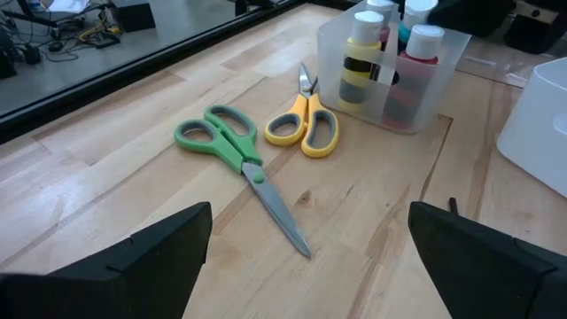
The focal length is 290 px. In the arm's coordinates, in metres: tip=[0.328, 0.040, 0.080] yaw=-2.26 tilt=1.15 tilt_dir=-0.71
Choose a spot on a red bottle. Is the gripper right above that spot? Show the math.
Red bottle: pixel (422, 65)
Going straight down, the gripper lands at: (295, 310)
Offset right in the image: about 0.112 m
Offset up in the image: about 0.177 m
Image right, in the arm's axes = (cos(yaw), sin(yaw)) = (cos(-2.26), sin(-2.26)) = (-0.636, -0.772)
Image up, in the arm's axes = (-sin(yaw), cos(yaw)) = (0.772, -0.636)
Move = offset right * image right + offset up * image up = 0.112 * (-0.636, -0.772) + 0.177 * (0.772, -0.636) = (0.065, -0.199) m
New position = tip + move = (0.328, 0.040) + (0.065, -0.199) = (0.393, -0.159) m
Distance to move = sqrt(0.065^2 + (-0.199)^2) = 0.209 m
Lined up (within 0.02 m)? 0.209 >= 0.02, so no
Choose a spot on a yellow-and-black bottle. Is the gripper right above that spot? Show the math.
Yellow-and-black bottle: pixel (362, 54)
Going straight down, the gripper lands at: (295, 310)
Offset right in the image: about 0.066 m
Offset up in the image: about 0.208 m
Image right, in the arm's axes = (cos(yaw), sin(yaw)) = (cos(-2.26), sin(-2.26)) = (-0.636, -0.772)
Image up, in the arm's axes = (-sin(yaw), cos(yaw)) = (0.772, -0.636)
Move = offset right * image right + offset up * image up = 0.066 * (-0.636, -0.772) + 0.208 * (0.772, -0.636) = (0.119, -0.183) m
New position = tip + move = (0.328, 0.040) + (0.119, -0.183) = (0.447, -0.143) m
Distance to move = sqrt(0.119^2 + (-0.183)^2) = 0.218 m
Lined up (within 0.02 m)? 0.218 >= 0.02, so no
